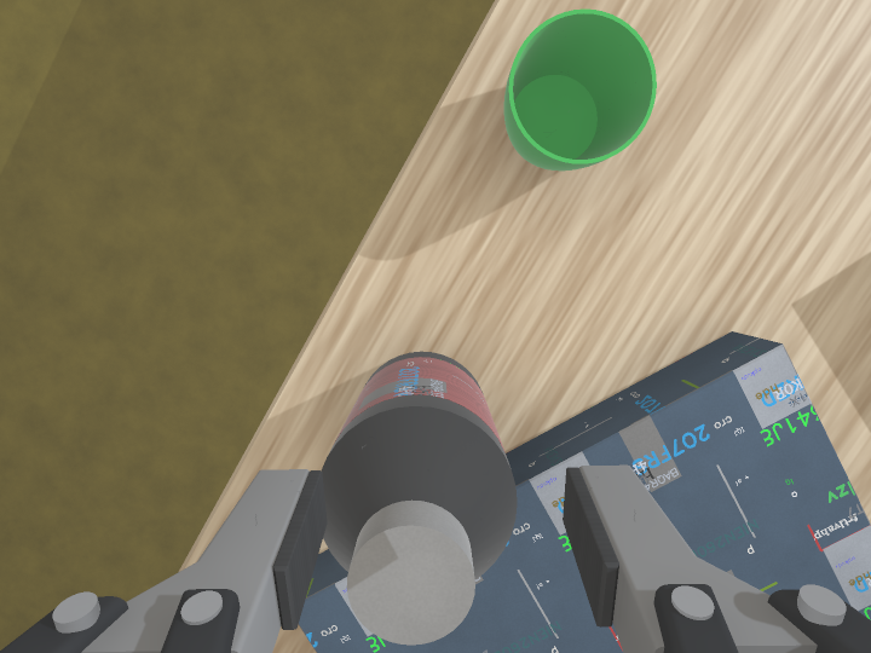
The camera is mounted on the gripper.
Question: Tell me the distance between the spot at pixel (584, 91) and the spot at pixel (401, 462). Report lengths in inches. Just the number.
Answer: 7.3

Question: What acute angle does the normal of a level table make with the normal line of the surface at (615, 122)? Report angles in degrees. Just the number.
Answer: 81

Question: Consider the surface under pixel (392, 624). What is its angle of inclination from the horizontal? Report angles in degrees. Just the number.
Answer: 0

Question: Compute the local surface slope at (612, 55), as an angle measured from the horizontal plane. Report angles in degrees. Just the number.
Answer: 85

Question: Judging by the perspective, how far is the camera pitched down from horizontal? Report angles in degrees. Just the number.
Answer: 83

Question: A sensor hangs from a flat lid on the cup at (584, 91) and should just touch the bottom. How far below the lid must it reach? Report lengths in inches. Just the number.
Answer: 1.9

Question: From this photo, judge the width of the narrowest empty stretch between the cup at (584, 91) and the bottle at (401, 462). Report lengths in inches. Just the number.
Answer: 3.6

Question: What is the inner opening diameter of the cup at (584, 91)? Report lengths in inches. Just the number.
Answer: 2.0

